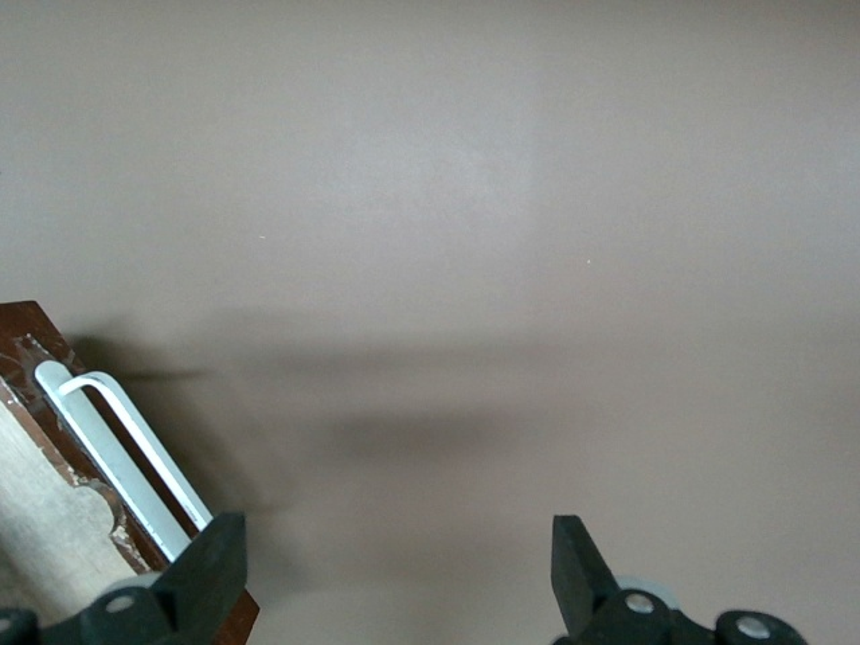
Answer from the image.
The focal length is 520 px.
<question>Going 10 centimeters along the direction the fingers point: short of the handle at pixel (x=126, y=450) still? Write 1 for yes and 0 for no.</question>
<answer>1</answer>
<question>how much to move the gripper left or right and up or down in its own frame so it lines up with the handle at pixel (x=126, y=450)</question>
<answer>left by 22.0 centimeters, down by 7.7 centimeters</answer>
